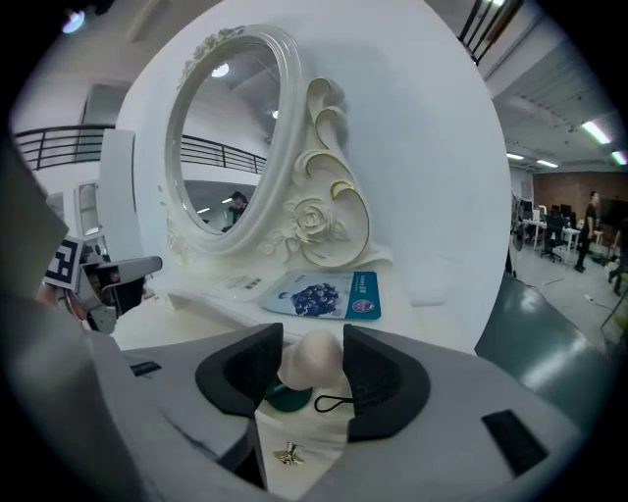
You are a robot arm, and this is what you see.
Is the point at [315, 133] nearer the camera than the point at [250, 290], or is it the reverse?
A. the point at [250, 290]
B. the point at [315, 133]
B. the point at [315, 133]
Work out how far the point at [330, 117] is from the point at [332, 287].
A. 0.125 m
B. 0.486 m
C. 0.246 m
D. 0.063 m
C. 0.246 m
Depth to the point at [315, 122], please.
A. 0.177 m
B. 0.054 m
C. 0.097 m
A. 0.177 m
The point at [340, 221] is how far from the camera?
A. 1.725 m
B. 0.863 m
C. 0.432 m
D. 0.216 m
D. 0.216 m
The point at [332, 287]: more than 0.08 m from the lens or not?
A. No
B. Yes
B. Yes
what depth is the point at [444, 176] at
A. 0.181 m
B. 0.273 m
A. 0.181 m
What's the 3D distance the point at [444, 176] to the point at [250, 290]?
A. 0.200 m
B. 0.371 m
B. 0.371 m
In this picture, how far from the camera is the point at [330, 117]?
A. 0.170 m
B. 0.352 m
A. 0.170 m
